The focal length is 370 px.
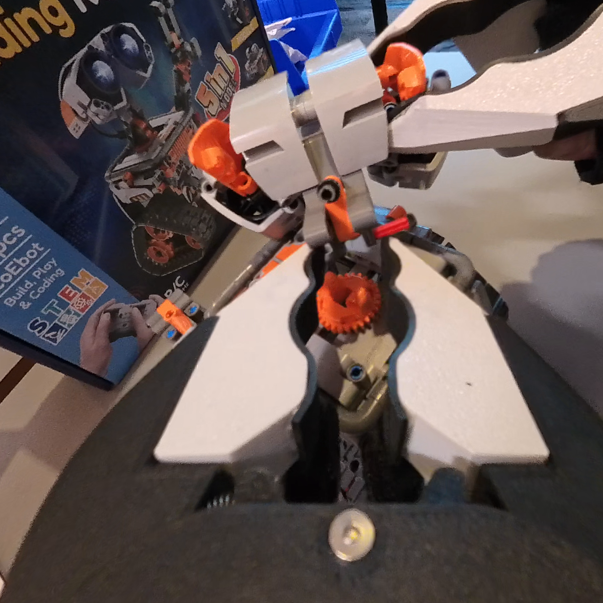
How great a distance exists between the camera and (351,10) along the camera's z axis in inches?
96.16

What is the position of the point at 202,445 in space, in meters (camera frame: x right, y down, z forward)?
(-0.016, 0.025, 0.069)

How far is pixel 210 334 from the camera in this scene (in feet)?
0.30

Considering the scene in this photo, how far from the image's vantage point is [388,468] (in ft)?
0.42

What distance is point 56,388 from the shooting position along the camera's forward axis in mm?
339

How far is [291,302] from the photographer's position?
10.0cm

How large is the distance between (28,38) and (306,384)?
0.24 meters

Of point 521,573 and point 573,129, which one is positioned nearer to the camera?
point 521,573

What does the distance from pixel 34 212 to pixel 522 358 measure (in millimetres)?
260

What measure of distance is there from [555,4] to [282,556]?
17.6cm

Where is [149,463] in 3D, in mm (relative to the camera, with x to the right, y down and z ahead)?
(-24, 27, 68)

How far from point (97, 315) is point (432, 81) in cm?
26.2

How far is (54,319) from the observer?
0.26 metres

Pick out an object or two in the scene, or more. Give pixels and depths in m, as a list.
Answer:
- red pin [391,228]: 0.131 m
- orange gear [346,304]: 0.151 m
- pale table [581,220]: 0.258 m

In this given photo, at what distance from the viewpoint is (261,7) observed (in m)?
0.51

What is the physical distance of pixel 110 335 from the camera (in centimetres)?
29.8

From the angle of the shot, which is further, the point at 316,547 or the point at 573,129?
the point at 573,129
